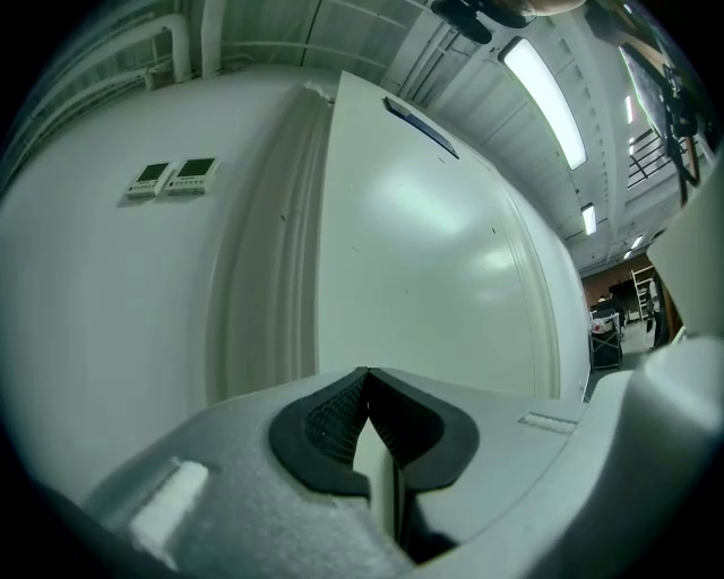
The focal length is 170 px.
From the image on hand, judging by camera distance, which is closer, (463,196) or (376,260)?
(376,260)

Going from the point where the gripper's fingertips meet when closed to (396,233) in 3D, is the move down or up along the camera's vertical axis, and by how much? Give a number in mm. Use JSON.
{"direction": "up", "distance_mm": 112}

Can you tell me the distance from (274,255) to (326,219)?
100mm

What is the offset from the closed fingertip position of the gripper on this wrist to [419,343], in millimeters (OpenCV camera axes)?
(46, 3, 47)

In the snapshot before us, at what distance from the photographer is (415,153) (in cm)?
28.8

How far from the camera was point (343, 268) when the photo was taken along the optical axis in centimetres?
14.4

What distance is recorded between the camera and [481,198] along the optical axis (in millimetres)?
399

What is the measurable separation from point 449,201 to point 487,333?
0.24 meters

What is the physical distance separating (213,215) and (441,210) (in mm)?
352

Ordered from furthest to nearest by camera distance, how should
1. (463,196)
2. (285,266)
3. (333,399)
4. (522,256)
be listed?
1. (522,256)
2. (463,196)
3. (285,266)
4. (333,399)

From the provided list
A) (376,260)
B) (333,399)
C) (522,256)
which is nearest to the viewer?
(333,399)

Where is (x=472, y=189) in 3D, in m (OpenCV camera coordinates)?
(0.296, -0.262, 0.383)

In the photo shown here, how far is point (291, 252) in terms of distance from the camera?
0.20 meters

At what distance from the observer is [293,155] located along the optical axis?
264 mm

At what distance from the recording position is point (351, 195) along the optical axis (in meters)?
0.17

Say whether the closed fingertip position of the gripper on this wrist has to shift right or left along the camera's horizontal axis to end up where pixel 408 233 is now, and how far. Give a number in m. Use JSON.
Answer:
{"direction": "right", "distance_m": 0.046}

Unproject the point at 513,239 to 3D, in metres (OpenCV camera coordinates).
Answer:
(0.492, -0.153, 0.447)

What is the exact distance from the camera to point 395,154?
248mm

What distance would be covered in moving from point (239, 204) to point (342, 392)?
0.915ft

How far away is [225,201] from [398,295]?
27.9 cm

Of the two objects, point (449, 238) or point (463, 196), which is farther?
point (463, 196)

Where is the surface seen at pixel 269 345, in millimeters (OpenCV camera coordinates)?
(-105, 68, 171)

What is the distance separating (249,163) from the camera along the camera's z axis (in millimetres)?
229

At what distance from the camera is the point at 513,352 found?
258 millimetres

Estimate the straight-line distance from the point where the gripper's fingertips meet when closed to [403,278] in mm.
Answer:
92

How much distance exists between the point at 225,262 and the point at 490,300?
1.319ft

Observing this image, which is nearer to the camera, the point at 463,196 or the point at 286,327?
the point at 286,327
